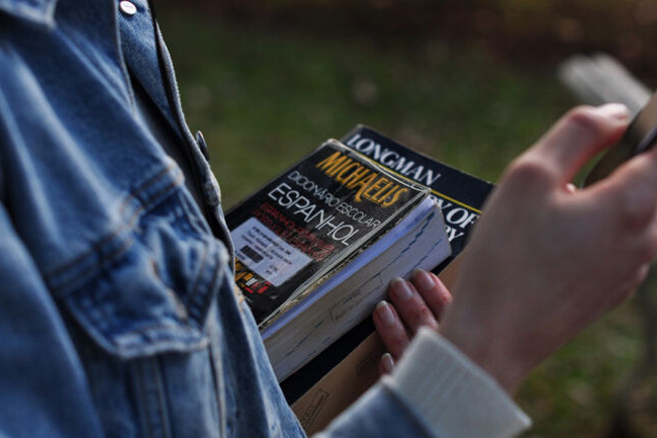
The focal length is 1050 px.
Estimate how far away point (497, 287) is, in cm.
59.3
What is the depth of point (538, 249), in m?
0.59
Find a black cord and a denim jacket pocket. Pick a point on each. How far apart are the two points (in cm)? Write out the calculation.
Black cord: at (169, 83), depth ≈ 73.6 cm
Denim jacket pocket: at (147, 274), depth ≈ 59.4 cm
Gap across the image ≈ 12.3 cm
Depth gap = 73.6 - 59.4 = 14.2 cm
Distance = sqrt(gap across the image^2 + depth gap^2) = sqrt(12.3^2 + 14.2^2) = 18.8 cm
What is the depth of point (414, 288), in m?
0.83
